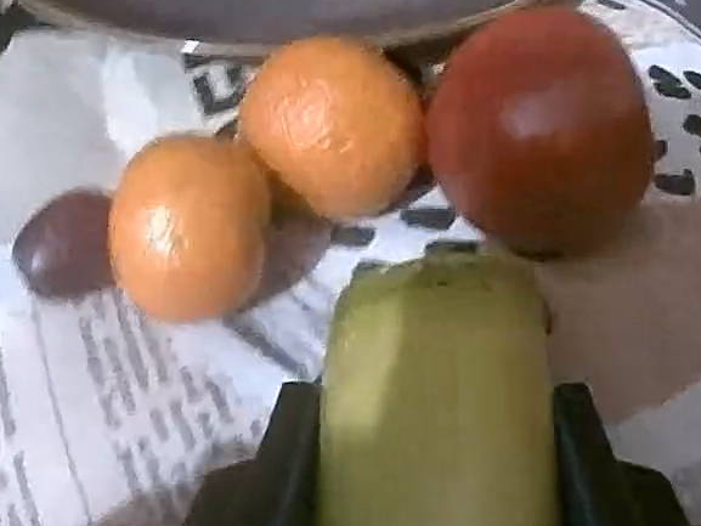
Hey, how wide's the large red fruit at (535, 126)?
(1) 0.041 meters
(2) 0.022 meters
(1) 0.041 meters
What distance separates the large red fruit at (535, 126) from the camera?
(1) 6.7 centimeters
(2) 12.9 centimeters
(2) 12.9 centimeters
